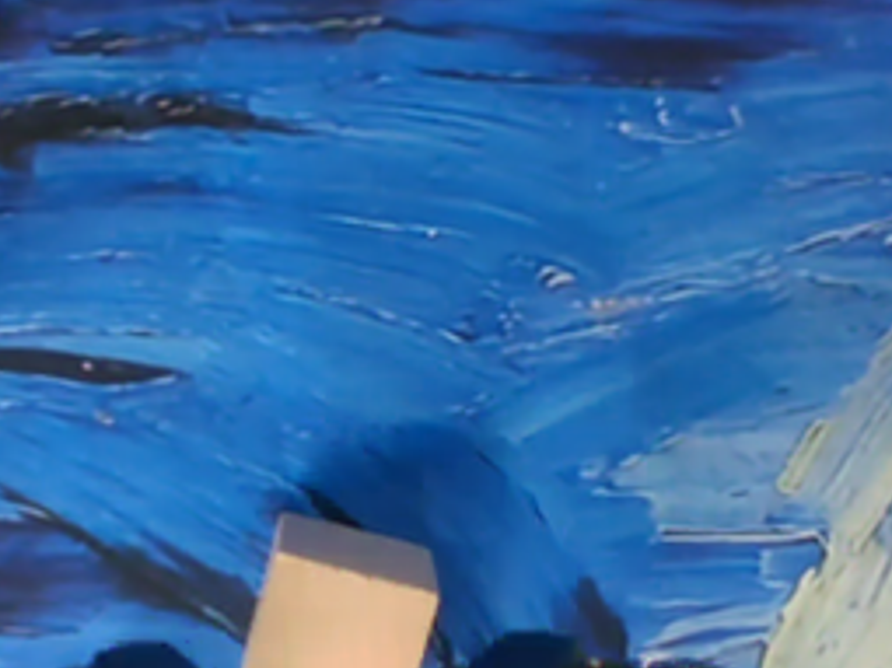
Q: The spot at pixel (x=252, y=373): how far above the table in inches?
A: 0.0 inches
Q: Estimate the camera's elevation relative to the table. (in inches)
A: 11.8 inches
